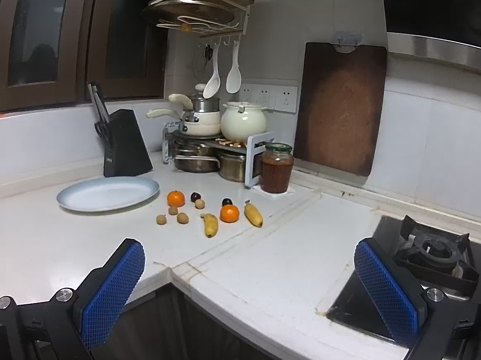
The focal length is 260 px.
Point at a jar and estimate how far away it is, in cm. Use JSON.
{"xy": [278, 159], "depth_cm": 75.9}
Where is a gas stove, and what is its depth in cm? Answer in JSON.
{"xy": [455, 253], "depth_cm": 38.0}
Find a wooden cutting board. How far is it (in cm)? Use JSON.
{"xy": [342, 87], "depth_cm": 70.8}
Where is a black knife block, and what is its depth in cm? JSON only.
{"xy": [126, 156], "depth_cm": 78.7}
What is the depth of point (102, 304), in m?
0.07
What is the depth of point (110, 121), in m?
0.71
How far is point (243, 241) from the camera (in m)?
0.53
